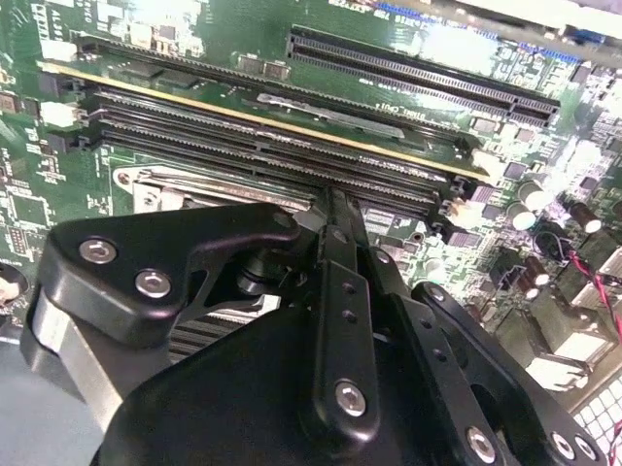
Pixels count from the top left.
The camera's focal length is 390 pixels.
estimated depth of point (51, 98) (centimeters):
14.5
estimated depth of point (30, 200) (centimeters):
17.3
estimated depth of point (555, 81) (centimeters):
12.9
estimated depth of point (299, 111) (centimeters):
13.2
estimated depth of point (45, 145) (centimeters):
15.7
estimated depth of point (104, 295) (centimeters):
6.4
